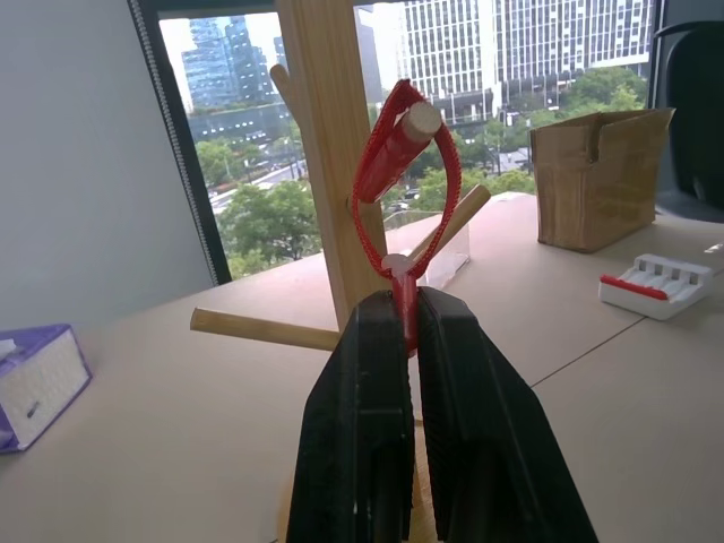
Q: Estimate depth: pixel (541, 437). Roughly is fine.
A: approx. 6 centimeters
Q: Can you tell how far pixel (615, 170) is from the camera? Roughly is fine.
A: approx. 48 centimeters
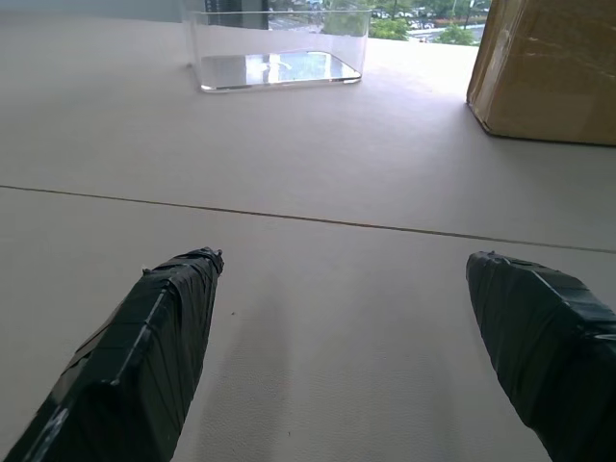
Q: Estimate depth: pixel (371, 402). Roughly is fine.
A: approx. 12 centimeters
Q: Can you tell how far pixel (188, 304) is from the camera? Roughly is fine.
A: approx. 8 centimeters
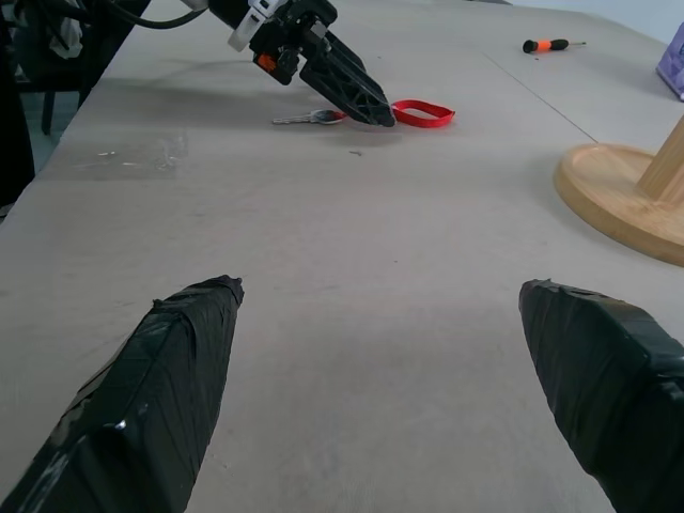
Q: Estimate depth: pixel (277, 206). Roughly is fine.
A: approx. 22 centimeters
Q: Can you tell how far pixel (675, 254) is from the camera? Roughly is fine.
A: approx. 22 centimeters
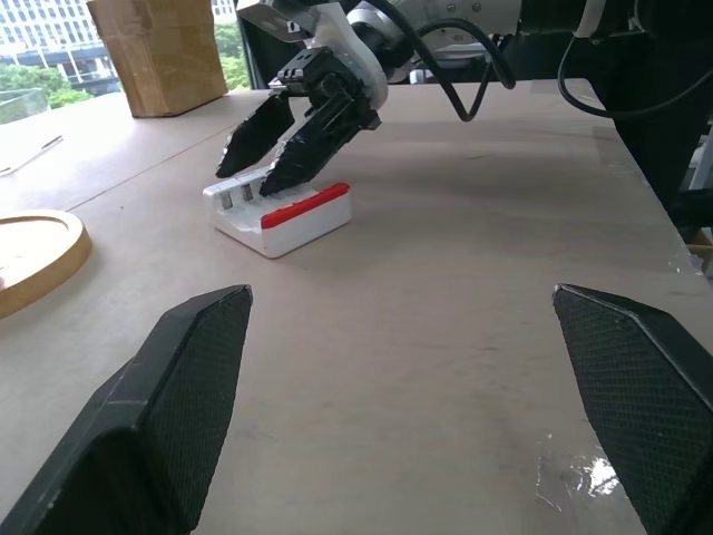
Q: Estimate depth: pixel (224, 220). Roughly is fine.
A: approx. 27 centimeters
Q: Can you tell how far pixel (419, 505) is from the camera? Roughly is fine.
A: approx. 13 centimeters
